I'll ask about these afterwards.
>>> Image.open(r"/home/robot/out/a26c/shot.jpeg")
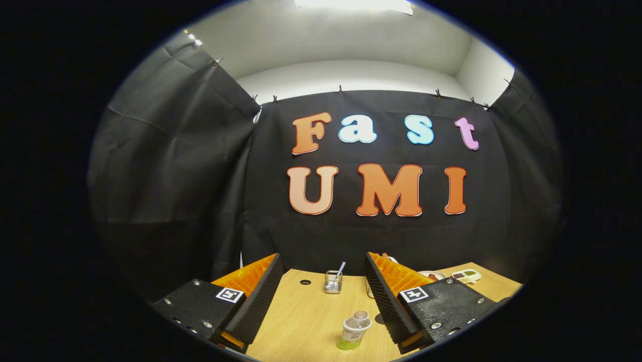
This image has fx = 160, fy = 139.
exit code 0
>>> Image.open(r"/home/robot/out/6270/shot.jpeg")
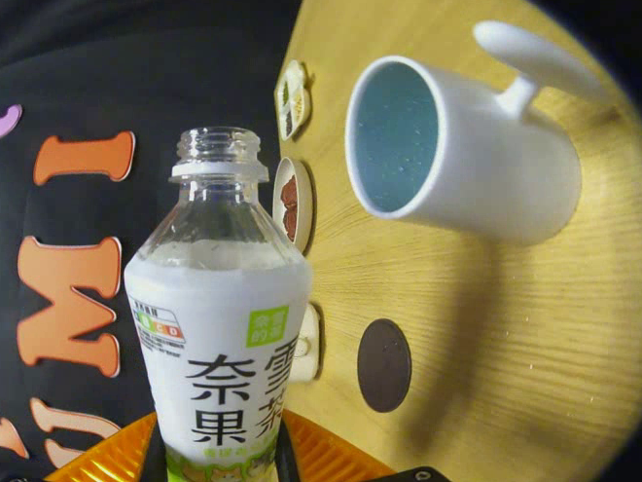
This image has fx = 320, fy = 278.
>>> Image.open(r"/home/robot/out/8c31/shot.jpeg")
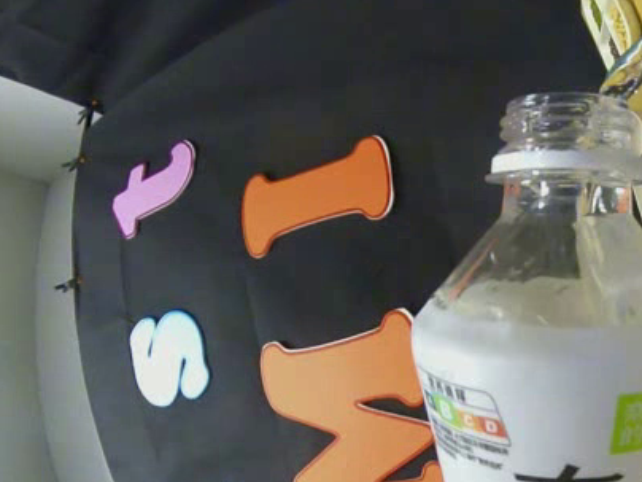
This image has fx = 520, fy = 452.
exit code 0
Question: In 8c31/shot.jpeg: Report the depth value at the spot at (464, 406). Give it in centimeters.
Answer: 7.7 centimetres

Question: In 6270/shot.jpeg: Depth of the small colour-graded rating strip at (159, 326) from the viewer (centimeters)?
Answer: 7.3 centimetres

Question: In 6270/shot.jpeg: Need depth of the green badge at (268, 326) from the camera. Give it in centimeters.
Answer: 8.1 centimetres

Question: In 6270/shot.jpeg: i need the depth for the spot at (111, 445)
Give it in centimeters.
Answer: 7.6 centimetres

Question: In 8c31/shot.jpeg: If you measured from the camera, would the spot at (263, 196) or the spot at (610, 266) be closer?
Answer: the spot at (610, 266)

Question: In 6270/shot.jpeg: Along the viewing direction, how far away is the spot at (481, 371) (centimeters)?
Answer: 14.5 centimetres

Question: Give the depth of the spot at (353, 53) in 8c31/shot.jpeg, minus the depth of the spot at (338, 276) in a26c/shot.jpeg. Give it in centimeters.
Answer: 33.1 centimetres

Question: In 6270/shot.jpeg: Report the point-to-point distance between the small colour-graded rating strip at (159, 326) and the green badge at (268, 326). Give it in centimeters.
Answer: 3.0 centimetres

